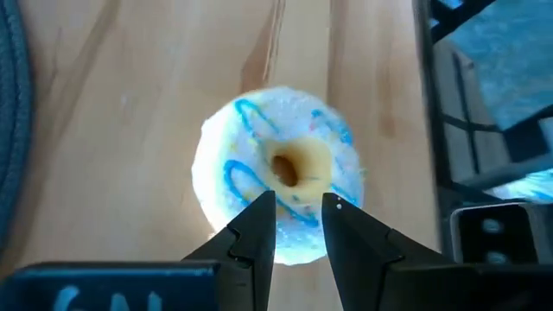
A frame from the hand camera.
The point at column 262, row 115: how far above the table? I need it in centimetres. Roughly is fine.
3 cm
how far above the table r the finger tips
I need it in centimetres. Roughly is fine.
4 cm
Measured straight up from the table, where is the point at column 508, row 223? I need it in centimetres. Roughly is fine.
4 cm
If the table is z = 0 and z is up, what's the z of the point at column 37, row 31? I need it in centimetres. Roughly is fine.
0 cm
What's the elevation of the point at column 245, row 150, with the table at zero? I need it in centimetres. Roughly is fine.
3 cm
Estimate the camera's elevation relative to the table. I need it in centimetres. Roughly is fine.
13 cm
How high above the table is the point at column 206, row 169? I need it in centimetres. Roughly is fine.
2 cm
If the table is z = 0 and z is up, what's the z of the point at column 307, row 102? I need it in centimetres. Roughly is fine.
3 cm
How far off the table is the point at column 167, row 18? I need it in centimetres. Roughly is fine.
0 cm
